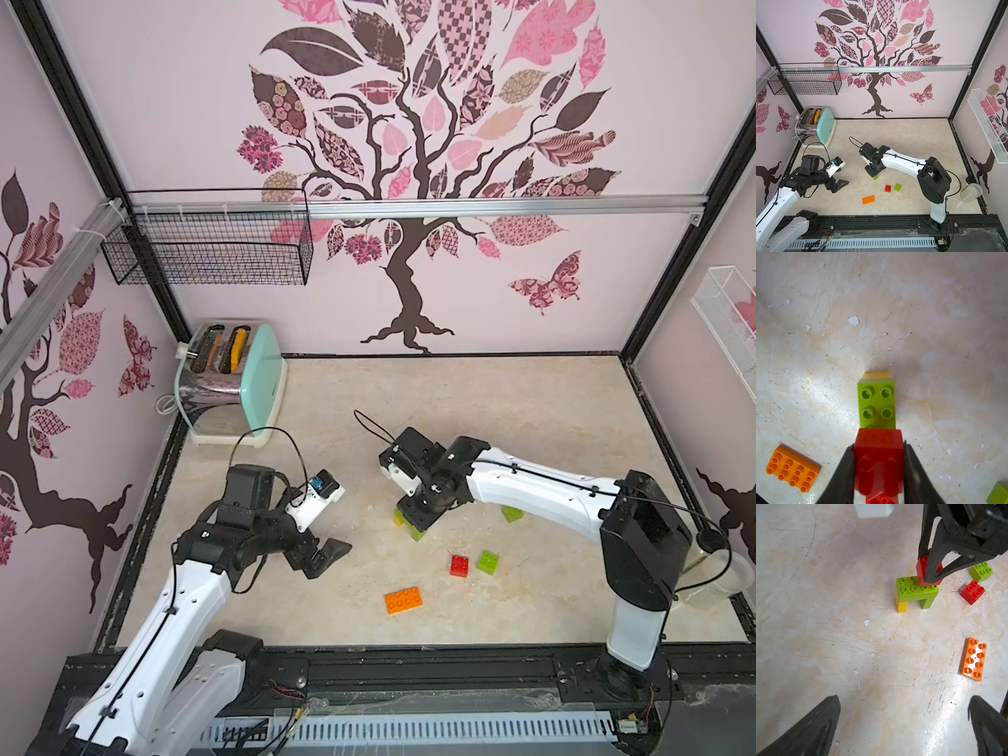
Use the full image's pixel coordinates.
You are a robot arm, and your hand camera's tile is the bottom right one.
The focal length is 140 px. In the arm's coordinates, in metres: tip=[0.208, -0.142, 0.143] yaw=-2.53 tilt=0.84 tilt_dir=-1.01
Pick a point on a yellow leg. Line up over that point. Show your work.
Yellow leg: at (902, 606)
Spot straight below the gripper: (896, 692)
Error right in the image ≈ 0.009 m
Error up in the image ≈ 0.130 m
Image right, in the arm's axes = (cos(yaw), sin(yaw)) = (cos(-2.53), sin(-2.53)) = (-0.819, -0.574)
Image up, in the arm's axes = (-sin(yaw), cos(yaw)) = (0.574, -0.819)
Move = error right · image right + error up · image up = 0.009 · (-0.819, -0.574) + 0.130 · (0.574, -0.819) = (0.067, -0.112) m
New position = tip + move = (0.208, -0.142) + (0.067, -0.112) = (0.275, -0.254) m
Distance to move = √(0.067² + (-0.112)²) = 0.131 m
Lined up already (within 0.02 m)? 0.131 ≥ 0.02, so no
